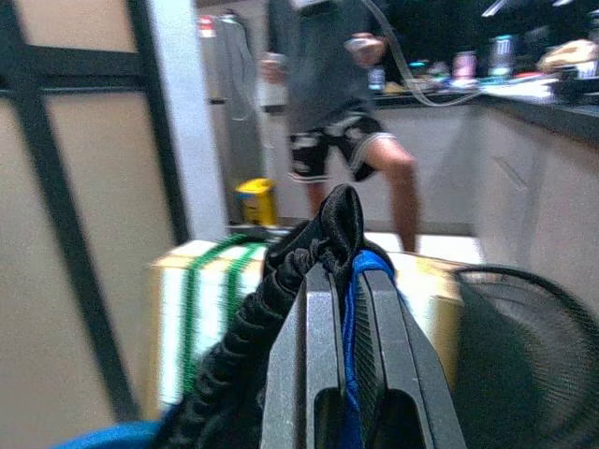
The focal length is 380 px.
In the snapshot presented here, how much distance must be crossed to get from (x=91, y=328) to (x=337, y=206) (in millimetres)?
915

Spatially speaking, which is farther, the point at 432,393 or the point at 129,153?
the point at 129,153

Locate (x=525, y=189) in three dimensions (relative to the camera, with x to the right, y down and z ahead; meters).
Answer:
(0.572, -0.068, 0.958)

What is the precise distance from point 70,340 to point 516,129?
4.094 feet

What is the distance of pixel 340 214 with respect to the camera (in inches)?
4.43

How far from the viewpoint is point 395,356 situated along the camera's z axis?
73mm

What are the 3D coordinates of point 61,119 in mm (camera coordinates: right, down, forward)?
(-482, -195, 759)

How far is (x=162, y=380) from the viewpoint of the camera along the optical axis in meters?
0.316

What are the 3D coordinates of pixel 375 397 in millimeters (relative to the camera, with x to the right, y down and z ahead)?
(14, 34, 70)

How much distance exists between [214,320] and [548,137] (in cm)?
84.8

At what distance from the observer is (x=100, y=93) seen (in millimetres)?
837

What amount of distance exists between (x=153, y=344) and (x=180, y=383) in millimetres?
39

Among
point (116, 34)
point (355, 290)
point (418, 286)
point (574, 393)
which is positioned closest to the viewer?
point (355, 290)

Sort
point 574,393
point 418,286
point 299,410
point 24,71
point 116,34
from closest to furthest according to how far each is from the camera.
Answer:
point 299,410
point 418,286
point 574,393
point 24,71
point 116,34

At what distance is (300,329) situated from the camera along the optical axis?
7.9 cm

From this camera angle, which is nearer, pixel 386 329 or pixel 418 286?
pixel 386 329

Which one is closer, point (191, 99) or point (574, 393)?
point (574, 393)

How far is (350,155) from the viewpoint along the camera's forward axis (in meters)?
1.233

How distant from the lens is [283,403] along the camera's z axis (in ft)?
0.216

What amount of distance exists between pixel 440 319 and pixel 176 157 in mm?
917

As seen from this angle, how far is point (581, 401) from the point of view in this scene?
526 millimetres

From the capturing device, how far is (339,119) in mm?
1229

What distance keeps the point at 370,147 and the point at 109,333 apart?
2.832 feet
